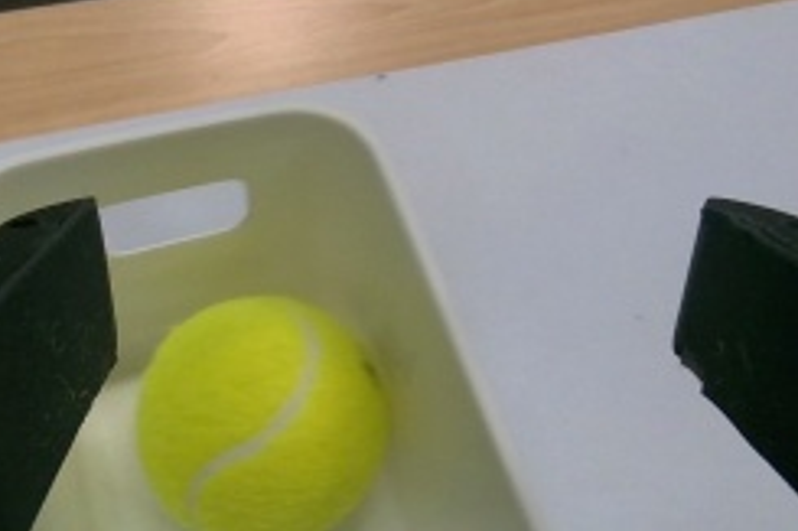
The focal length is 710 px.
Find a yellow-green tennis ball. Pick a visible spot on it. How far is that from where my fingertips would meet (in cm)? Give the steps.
Where the fingertips would meet: pixel (382, 269), depth ≈ 10.8 cm
Yellow-green tennis ball: pixel (262, 421), depth ≈ 16.4 cm
Forward = object depth - fingertip depth = 16.4 - 10.8 = 5.6 cm
Right of the fingertips ≈ -2.5 cm
Down from the fingertips ≈ 3.3 cm
Straight-line distance = sqrt(forward^2 + right^2 + down^2) = sqrt(5.6^2 + (-2.5)^2 + 3.3^2) = 7.0 cm
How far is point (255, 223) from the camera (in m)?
0.198
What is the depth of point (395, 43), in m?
0.354
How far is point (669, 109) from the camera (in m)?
0.316
